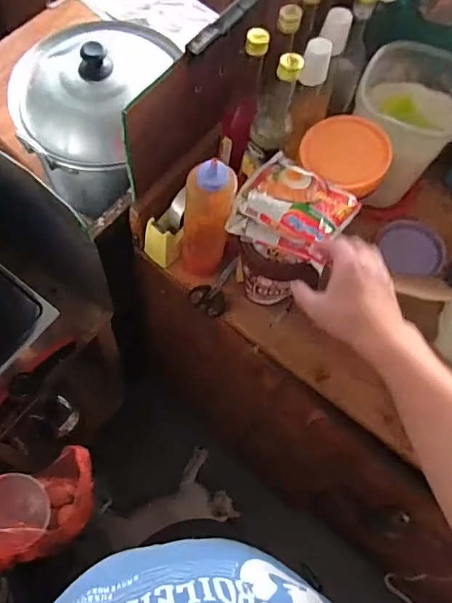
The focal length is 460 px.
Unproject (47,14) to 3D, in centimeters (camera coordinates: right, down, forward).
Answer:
(-44.7, -67.9, 118.6)

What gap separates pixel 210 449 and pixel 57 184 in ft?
3.12

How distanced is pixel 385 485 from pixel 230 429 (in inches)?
27.62

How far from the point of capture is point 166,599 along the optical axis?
0.32 m

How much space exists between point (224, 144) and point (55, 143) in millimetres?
287

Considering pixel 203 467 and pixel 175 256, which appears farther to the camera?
pixel 203 467

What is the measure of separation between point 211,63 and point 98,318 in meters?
0.47

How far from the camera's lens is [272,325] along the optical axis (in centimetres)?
79.0

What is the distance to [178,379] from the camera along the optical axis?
4.830ft

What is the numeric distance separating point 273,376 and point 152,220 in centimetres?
33.7

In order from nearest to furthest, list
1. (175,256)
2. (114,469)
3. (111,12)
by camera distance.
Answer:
(175,256)
(111,12)
(114,469)

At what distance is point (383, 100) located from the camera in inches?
33.80

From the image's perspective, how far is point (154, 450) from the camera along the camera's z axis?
1.42 m

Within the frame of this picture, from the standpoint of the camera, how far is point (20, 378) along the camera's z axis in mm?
747

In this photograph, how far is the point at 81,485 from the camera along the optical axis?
0.65m

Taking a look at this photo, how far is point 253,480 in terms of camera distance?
4.628 ft

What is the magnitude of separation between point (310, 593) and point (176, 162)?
634mm

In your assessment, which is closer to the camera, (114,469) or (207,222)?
(207,222)

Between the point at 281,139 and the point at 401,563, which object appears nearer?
the point at 281,139

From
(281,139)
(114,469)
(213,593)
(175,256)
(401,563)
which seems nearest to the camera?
(213,593)

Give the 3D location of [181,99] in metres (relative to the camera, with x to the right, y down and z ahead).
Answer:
(-0.074, -0.276, 0.709)

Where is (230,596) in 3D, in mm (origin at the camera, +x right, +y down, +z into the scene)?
(3, 228, 329)

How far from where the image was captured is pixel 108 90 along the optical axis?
807mm
